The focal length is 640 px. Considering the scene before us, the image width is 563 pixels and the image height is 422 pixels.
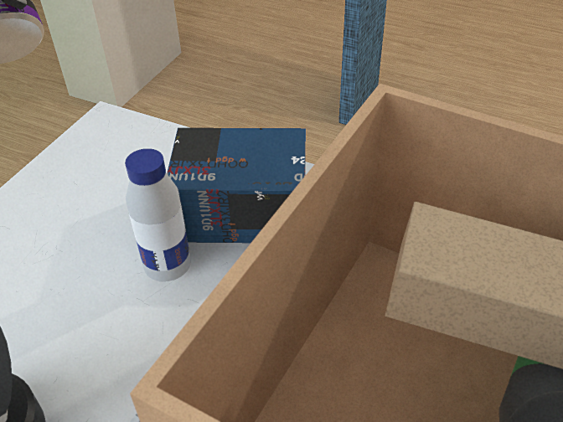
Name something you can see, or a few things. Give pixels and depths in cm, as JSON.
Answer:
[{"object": "box", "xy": [527, 295], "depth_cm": 36.3}, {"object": "bottle", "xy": [157, 216], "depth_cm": 51.9}]

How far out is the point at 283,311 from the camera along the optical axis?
1.464ft

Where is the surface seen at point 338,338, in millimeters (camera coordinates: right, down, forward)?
(47, 105, 525)

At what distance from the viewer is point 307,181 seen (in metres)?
0.414

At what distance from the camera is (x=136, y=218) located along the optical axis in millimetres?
524

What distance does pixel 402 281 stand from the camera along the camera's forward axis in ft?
1.215

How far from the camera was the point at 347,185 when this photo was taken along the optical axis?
1.566 feet

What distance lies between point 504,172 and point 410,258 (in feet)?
0.472

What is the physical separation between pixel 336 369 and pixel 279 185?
0.538 feet

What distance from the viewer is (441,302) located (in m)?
0.370

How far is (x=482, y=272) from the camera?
37.5 centimetres

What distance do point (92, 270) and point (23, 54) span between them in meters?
0.276

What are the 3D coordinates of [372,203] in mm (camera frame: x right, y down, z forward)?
(80, -7, 562)

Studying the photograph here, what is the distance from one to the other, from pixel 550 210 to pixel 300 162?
216mm

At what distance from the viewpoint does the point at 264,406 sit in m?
0.484
